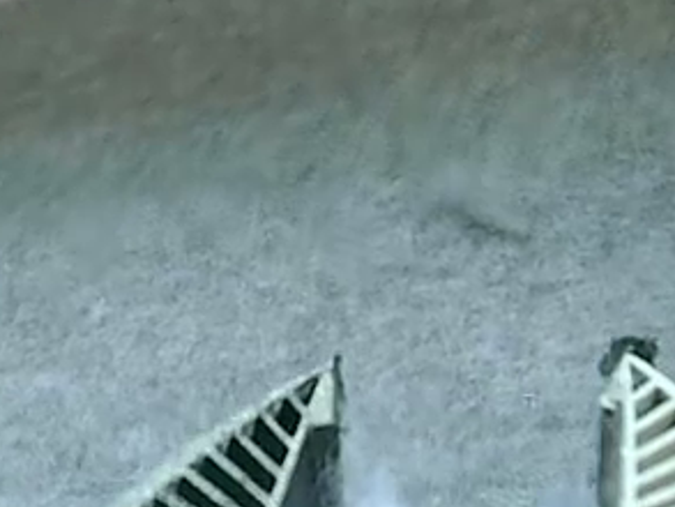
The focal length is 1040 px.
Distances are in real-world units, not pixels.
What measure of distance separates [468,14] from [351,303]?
148 mm

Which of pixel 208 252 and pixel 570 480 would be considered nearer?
pixel 570 480

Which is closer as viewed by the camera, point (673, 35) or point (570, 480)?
point (570, 480)

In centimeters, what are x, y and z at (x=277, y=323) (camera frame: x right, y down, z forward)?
(-1.8, 2.1, 31.8)

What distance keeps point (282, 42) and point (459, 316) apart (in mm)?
177

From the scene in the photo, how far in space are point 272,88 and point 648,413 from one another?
0.999ft

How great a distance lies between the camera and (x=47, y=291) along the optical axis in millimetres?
359

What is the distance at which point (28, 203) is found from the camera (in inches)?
15.67

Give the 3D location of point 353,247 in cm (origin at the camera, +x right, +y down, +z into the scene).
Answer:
(0.5, -0.2, 33.2)

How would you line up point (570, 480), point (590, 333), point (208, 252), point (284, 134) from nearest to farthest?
point (570, 480)
point (590, 333)
point (208, 252)
point (284, 134)

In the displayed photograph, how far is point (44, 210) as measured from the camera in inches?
15.46

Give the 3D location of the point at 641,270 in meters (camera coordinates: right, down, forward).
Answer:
(0.086, 0.005, 0.291)

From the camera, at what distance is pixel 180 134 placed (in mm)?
403

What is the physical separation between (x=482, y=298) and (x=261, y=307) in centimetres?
7.0

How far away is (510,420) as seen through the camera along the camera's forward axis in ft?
0.882

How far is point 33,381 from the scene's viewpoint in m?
0.330

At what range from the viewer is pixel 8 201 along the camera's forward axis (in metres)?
0.403

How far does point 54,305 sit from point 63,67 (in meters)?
0.151

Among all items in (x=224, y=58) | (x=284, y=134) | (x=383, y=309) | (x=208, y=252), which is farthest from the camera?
(x=224, y=58)

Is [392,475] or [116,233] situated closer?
[392,475]

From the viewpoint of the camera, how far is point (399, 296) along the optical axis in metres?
0.311

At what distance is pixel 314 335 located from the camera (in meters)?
0.310

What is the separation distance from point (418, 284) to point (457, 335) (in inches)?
0.99
